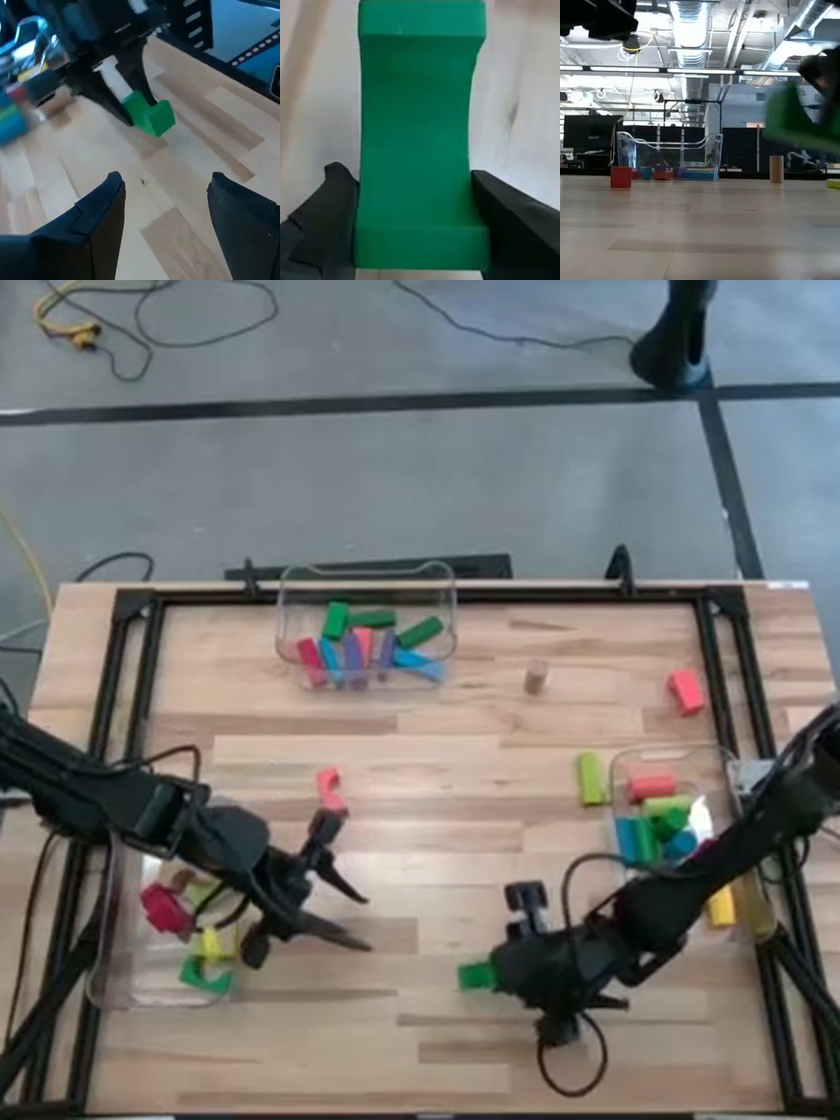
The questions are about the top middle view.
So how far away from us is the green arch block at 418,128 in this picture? around 96 mm
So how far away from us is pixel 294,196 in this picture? around 151 mm
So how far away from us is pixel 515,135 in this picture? around 170 mm
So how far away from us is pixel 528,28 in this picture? around 183 mm
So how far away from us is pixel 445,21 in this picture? around 89 mm
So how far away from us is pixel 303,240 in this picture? around 65 mm
